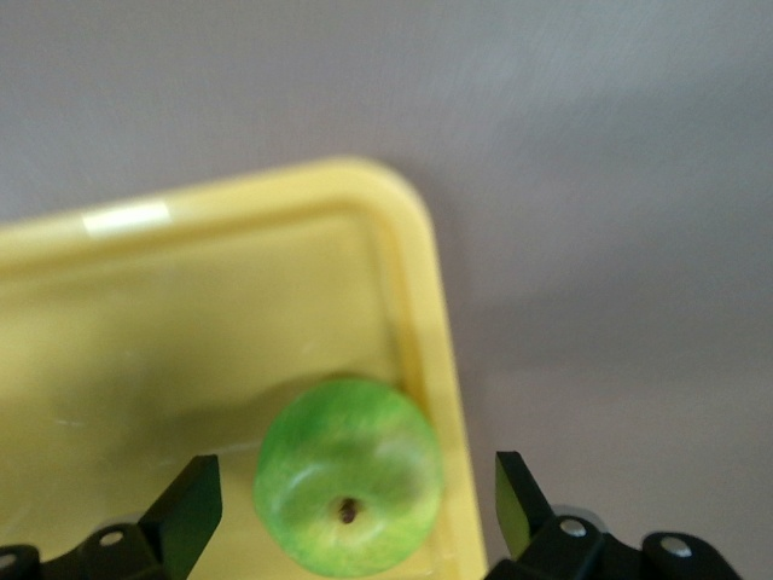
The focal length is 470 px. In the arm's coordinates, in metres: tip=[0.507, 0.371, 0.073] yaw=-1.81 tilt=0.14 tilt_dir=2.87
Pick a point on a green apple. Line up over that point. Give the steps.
Green apple: at (347, 489)
Spot straight below the gripper: (361, 428)
Offset right in the picture ≈ -0.005 m
Offset up in the picture ≈ -0.021 m
Picture right, in the arm's axes = (cos(yaw), sin(yaw)) = (cos(-1.81), sin(-1.81)) = (-0.237, -0.972)
Picture up, in the arm's axes = (-sin(yaw), cos(yaw)) = (0.972, -0.237)
Move = offset right × picture right + offset up × picture up = -0.005 × (-0.237, -0.972) + (-0.021) × (0.972, -0.237) = (-0.019, 0.010) m
New position = tip + move = (0.507, 0.371) + (-0.019, 0.010) = (0.488, 0.381) m
Distance to move = √((-0.019)² + 0.010²) = 0.021 m
Lined up already (within 0.02 m)? 0.021 ≥ 0.02, so no
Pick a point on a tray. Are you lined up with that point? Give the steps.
Tray: at (167, 319)
Spot straight below the gripper: (361, 428)
Offset right in the picture ≈ -0.094 m
Offset up in the picture ≈ 0.032 m
Picture right, in the arm's axes = (cos(yaw), sin(yaw)) = (cos(-1.81), sin(-1.81)) = (-0.237, -0.972)
Picture up, in the arm's axes = (-sin(yaw), cos(yaw)) = (0.972, -0.237)
Move = offset right × picture right + offset up × picture up = -0.094 × (-0.237, -0.972) + 0.032 × (0.972, -0.237) = (0.053, 0.084) m
New position = tip + move = (0.507, 0.371) + (0.053, 0.084) = (0.560, 0.455) m
Distance to move = √(0.053² + 0.084²) = 0.099 m
Lined up (within 0.02 m)? 0.099 ≥ 0.02, so no
